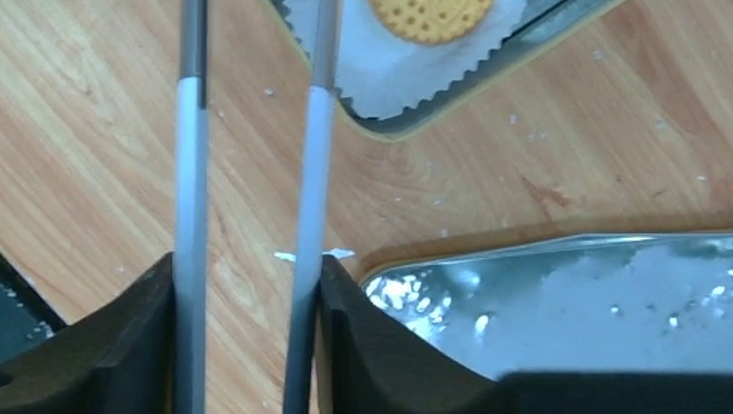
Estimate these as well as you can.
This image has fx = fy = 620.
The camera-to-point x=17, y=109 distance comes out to 0.239 meters.
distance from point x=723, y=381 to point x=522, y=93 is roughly 0.232 meters
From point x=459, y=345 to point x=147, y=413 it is 0.207 meters.
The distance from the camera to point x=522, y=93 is 0.259 meters.
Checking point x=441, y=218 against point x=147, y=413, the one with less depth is point x=147, y=413.
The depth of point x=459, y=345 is 0.287 meters.
